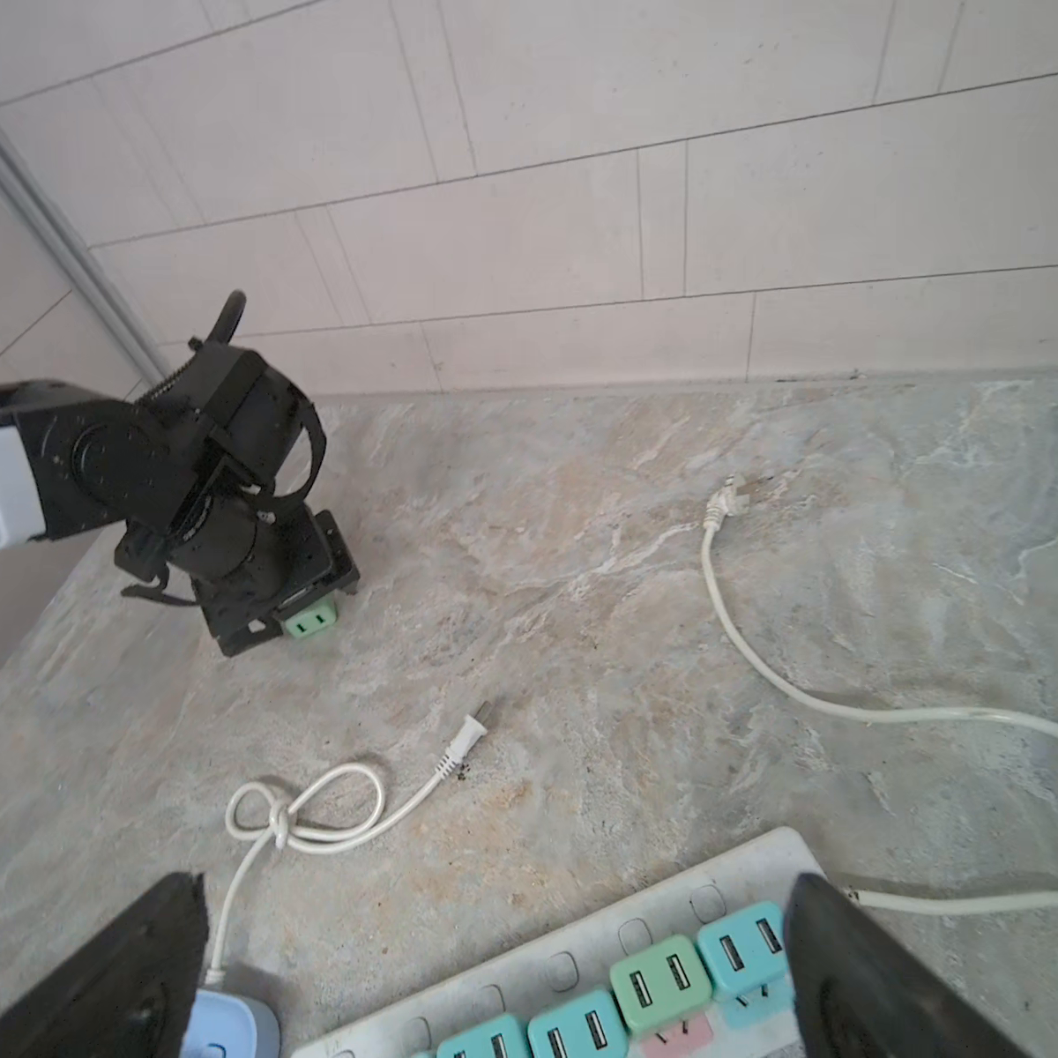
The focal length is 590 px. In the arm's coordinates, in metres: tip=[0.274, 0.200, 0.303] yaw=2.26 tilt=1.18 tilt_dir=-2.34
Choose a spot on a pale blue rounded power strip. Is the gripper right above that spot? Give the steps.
Pale blue rounded power strip: pixel (219, 1019)
Spot straight below the gripper: (626, 1030)
Error right in the picture ≈ -0.228 m
Error up in the picture ≈ 0.008 m
Picture right, in the arm's axes = (cos(yaw), sin(yaw)) = (cos(2.26), sin(2.26)) = (-0.636, 0.772)
Picture up, in the arm's axes = (-sin(yaw), cos(yaw)) = (-0.772, -0.636)
Move = error right × picture right + error up × picture up = -0.228 × (-0.636, 0.772) + 0.008 × (-0.772, -0.636) = (0.139, -0.181) m
Target = tip + move = (0.274, 0.200) + (0.139, -0.181) = (0.413, 0.019) m
Length of the move = √(0.139² + (-0.181)²) = 0.228 m
Lined up (within 0.02 m)? 0.228 ≥ 0.02, so no
